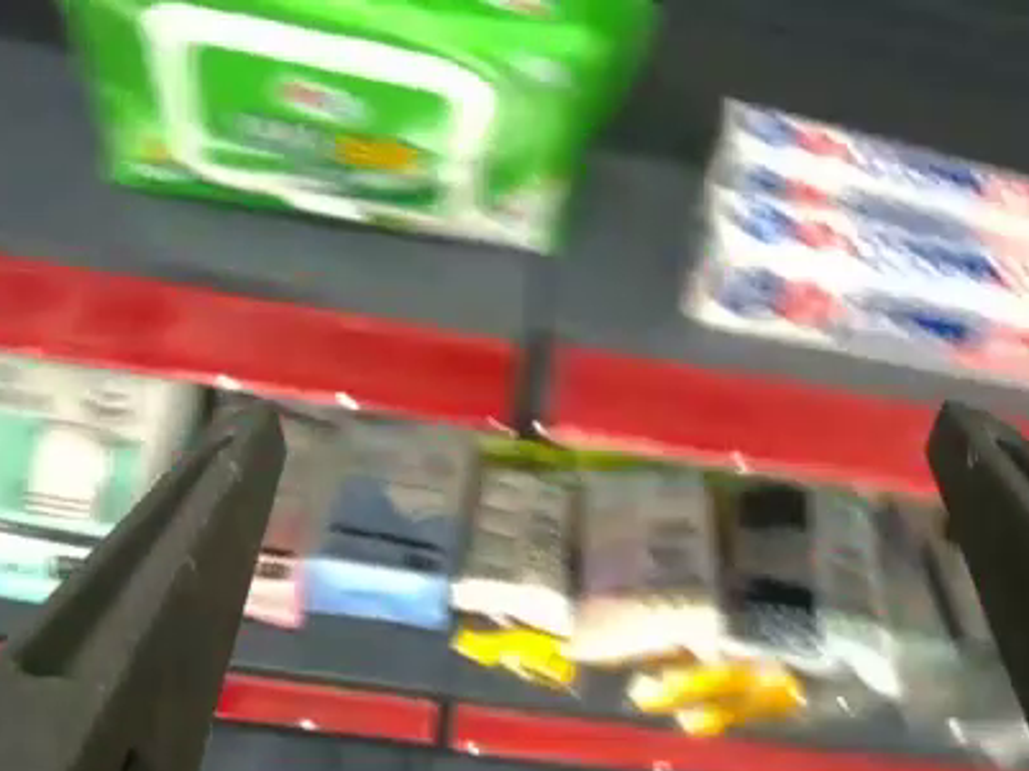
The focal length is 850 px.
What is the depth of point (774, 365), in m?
0.34
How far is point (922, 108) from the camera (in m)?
0.51
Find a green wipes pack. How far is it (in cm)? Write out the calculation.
Position in the image: (395, 113)
Opposite edges: (103, 125), (597, 125)
Apparent span = 597 - 103 = 494 px
Physical span: about 18.5 cm
Distance from the camera = focal length * physical span / apparent span = 850 * 18.5 / 494 = 31.8 cm
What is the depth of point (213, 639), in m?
0.10
